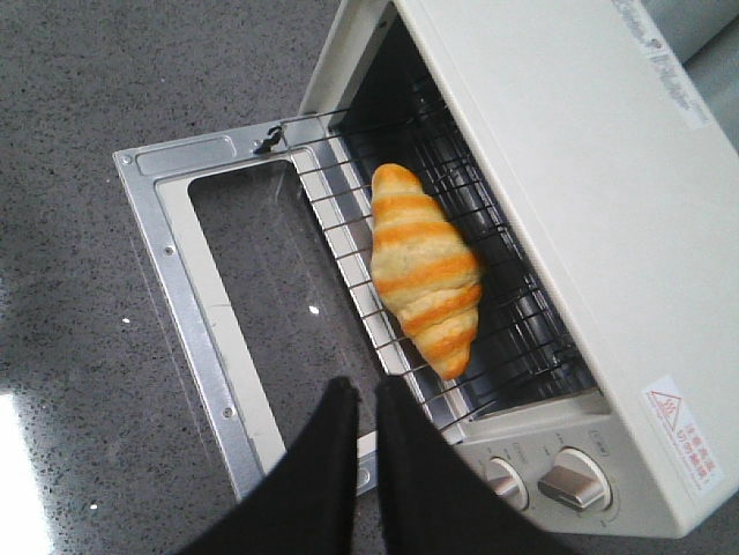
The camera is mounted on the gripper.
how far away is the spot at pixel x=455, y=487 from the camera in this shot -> 3.0 inches
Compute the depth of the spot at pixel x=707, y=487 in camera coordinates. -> 10.6 inches
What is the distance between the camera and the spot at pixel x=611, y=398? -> 10.9 inches
